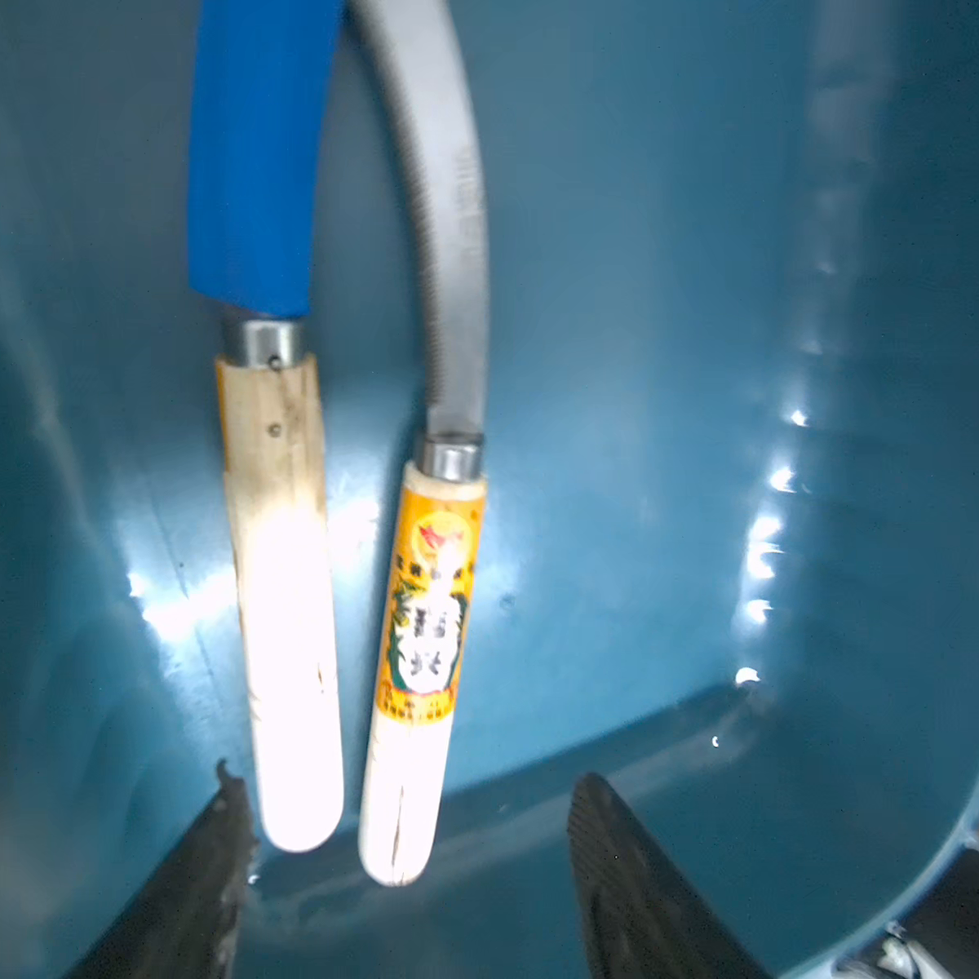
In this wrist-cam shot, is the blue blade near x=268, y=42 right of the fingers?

No

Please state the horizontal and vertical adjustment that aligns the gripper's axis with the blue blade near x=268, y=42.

Left by 0.026 m and up by 0.111 m

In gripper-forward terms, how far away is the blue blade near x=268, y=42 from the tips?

0.061 m

